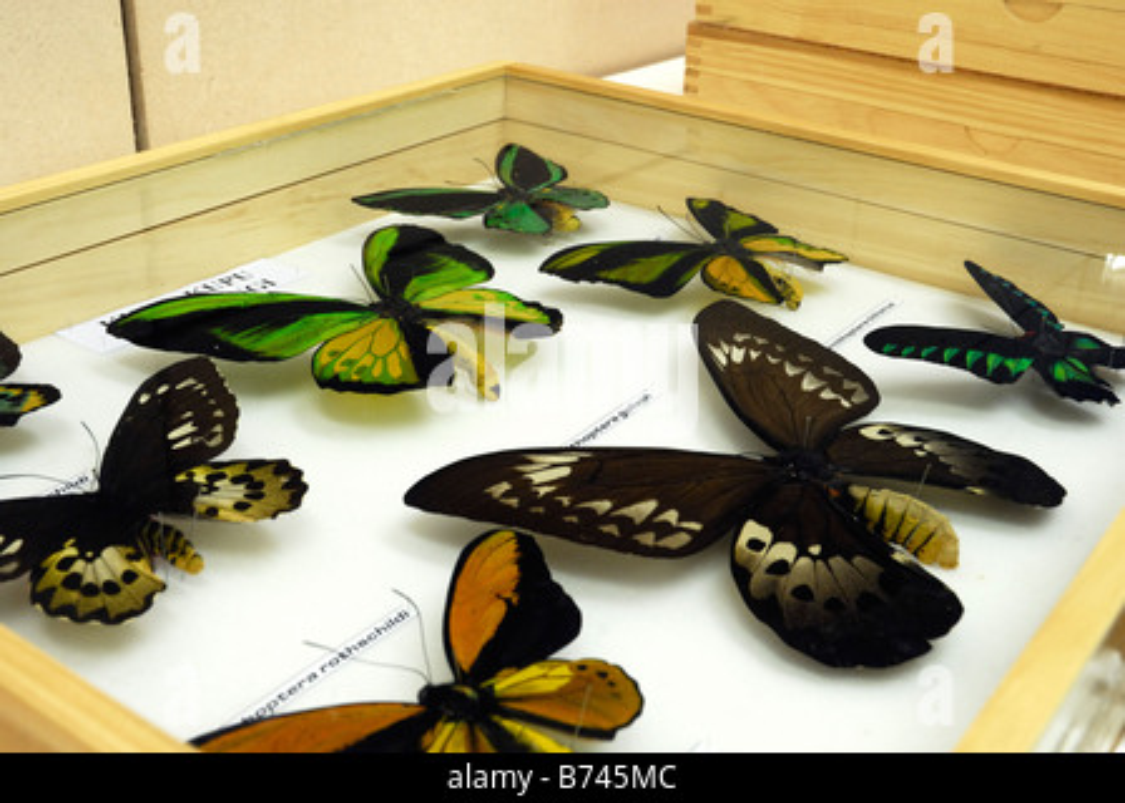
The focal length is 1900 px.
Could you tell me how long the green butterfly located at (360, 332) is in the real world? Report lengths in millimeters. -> 149 millimeters
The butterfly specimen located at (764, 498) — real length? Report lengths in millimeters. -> 185 millimeters
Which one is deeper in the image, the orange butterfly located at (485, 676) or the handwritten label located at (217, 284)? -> the handwritten label
